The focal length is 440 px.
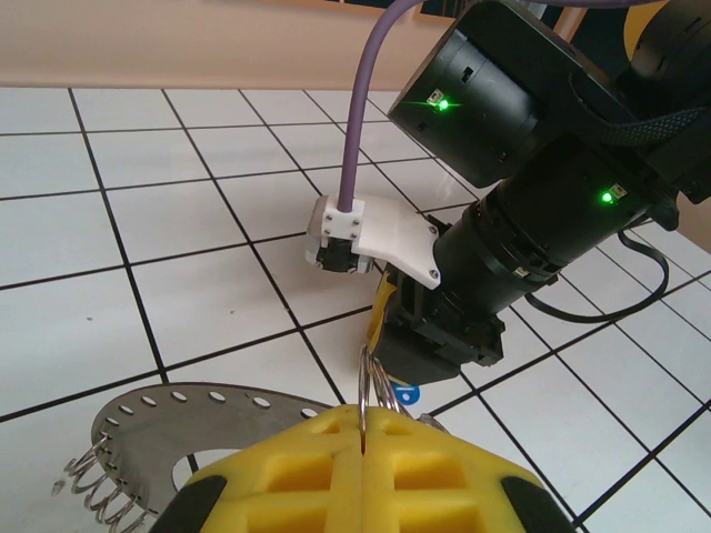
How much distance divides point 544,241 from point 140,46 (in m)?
0.55

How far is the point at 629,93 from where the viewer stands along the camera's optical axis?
19.2 cm

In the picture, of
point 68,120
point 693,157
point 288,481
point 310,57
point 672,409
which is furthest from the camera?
point 310,57

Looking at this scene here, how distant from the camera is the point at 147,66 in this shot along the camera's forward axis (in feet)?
1.84

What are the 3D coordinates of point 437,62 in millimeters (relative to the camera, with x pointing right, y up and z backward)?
(35, 85, -180)

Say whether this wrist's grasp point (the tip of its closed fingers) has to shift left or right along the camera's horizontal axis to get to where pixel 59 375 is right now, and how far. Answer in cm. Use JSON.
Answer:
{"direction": "left", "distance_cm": 17.9}

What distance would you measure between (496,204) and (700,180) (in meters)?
0.08

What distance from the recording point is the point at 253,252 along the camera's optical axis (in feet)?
1.24

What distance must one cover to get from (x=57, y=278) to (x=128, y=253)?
0.05m

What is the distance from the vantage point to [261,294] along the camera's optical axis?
347 millimetres

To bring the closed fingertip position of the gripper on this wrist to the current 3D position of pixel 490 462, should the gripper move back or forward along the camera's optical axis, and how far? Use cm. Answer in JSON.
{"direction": "back", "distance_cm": 2.6}

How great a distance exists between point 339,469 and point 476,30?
175mm

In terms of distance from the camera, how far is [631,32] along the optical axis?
687 mm

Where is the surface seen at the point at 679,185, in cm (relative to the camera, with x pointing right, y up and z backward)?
(12.9, 3.3, -17.2)

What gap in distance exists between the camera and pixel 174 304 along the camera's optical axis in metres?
0.32

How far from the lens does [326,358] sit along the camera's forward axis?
32.0cm

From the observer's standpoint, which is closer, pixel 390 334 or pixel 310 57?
pixel 390 334

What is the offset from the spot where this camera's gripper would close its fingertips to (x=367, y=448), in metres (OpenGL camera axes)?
(0.001, 0.005, 0.021)

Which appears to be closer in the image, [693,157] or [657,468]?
[693,157]

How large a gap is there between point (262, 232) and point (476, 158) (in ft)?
0.81

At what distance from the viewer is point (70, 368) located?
268mm

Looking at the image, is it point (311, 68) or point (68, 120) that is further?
point (311, 68)

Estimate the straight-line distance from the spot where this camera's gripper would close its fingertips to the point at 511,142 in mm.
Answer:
146

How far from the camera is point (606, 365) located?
1.270ft

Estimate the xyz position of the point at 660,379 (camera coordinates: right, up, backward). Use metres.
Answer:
(0.276, -0.099, -0.391)

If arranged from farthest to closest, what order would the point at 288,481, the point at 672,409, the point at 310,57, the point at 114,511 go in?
the point at 310,57
the point at 672,409
the point at 114,511
the point at 288,481

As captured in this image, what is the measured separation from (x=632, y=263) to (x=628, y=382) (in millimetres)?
208
